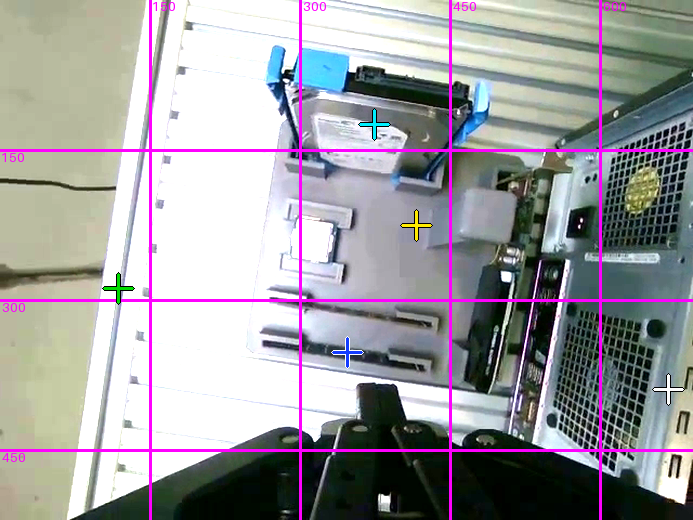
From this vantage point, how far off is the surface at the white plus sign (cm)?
21.2
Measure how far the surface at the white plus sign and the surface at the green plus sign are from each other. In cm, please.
39.8
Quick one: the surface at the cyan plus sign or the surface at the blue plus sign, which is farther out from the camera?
surface at the blue plus sign
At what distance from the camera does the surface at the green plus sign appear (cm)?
37.3
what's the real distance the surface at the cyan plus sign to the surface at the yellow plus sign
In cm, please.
13.5
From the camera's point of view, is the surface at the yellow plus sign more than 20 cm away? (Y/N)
Y
